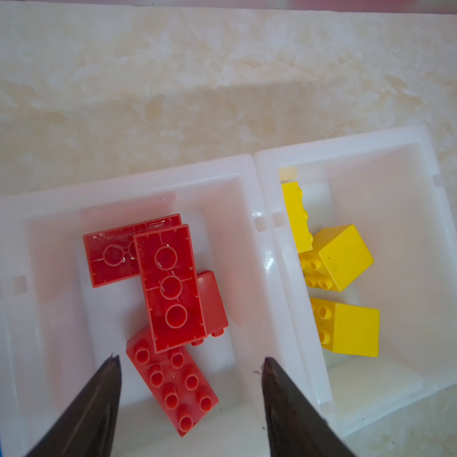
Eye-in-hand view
If the frame were rotated by one half-turn, where would the small red lego at (170, 372) sit relative to the binned yellow brick at (347, 324), right or left? Return JSON.

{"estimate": "right"}

Suppose the small red lego at (170, 372) is dragged straight away from the binned yellow brick at (347, 324). Which way does it move in the camera's view, left or right? Return JSON.

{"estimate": "left"}

